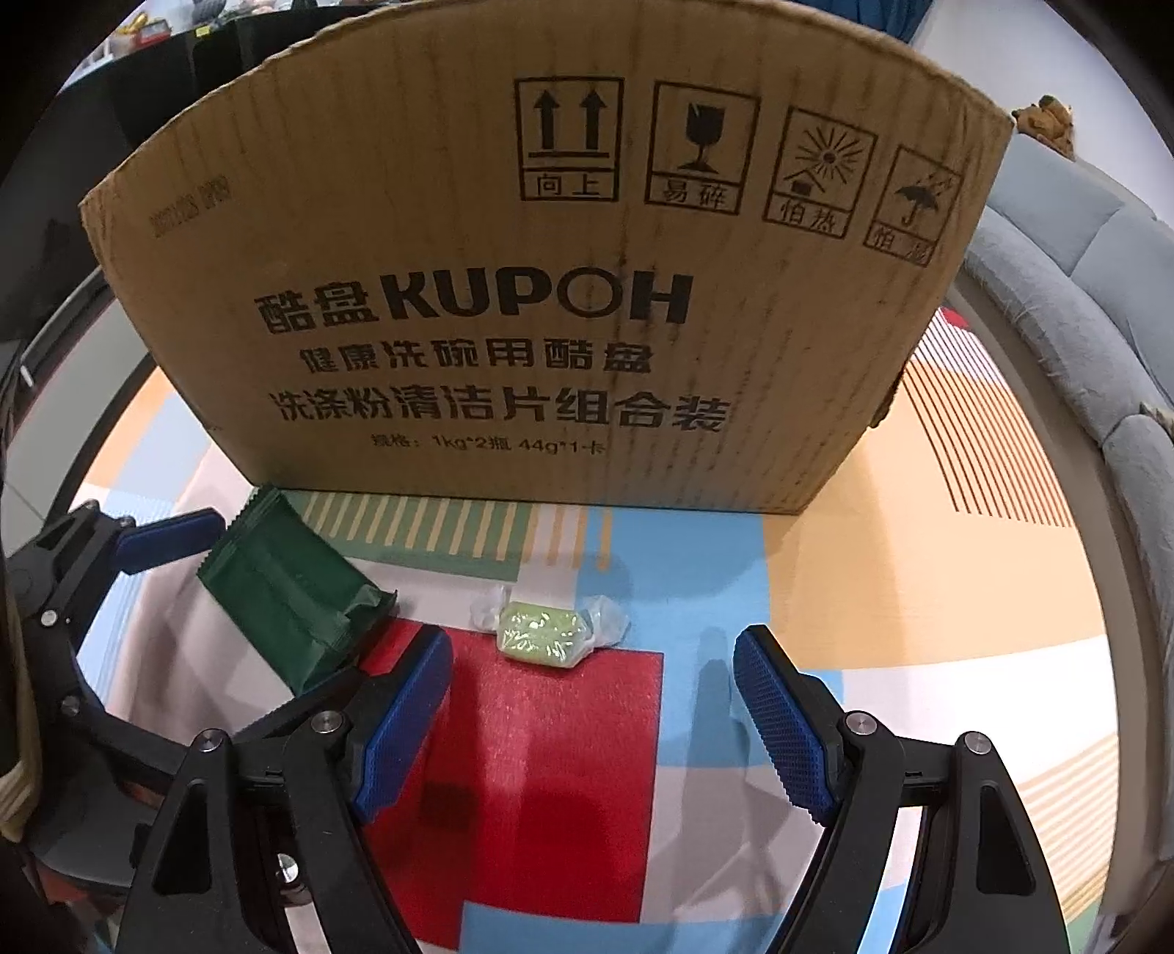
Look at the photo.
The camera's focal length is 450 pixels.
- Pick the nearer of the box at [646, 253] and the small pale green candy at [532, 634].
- The box is nearer.
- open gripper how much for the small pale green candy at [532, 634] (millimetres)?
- My estimate is 17mm.
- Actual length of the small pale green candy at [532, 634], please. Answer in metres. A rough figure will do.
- It comes to about 0.03m.
